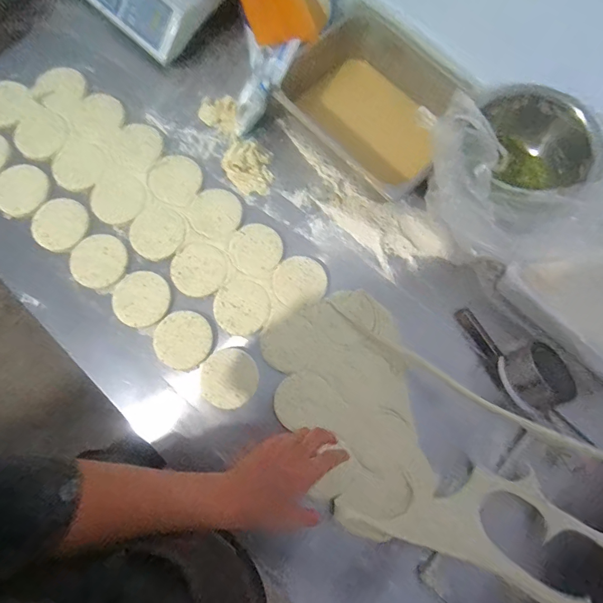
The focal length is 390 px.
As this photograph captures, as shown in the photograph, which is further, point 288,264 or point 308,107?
point 308,107

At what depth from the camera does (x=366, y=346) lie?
0.677 meters

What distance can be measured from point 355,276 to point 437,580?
0.507m

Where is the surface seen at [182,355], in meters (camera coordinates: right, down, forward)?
(-0.207, 0.093, 0.686)

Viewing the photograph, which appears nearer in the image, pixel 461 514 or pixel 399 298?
pixel 461 514

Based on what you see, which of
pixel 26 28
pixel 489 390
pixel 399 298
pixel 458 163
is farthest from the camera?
pixel 26 28

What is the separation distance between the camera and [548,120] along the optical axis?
1.957 ft

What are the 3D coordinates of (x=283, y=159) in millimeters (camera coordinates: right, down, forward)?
(-35, -273, 758)

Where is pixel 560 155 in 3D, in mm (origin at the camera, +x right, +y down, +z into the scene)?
(404, -228, 613)

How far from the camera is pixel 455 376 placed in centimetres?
69.1

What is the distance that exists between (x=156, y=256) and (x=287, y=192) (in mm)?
271

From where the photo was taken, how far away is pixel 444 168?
0.613 meters

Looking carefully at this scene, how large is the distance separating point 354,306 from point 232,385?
0.833 feet

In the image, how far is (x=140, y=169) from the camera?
0.751 metres

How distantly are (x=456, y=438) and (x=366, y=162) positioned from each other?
0.650 m

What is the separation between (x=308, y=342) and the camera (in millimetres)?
689

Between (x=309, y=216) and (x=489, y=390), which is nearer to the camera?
(x=489, y=390)

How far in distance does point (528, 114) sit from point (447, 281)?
287 millimetres

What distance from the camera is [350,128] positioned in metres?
0.904

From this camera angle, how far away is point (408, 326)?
2.391 ft

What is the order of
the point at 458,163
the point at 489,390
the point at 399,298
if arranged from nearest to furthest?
the point at 458,163, the point at 489,390, the point at 399,298

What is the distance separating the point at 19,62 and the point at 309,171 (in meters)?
0.647

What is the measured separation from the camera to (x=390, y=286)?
0.739 meters
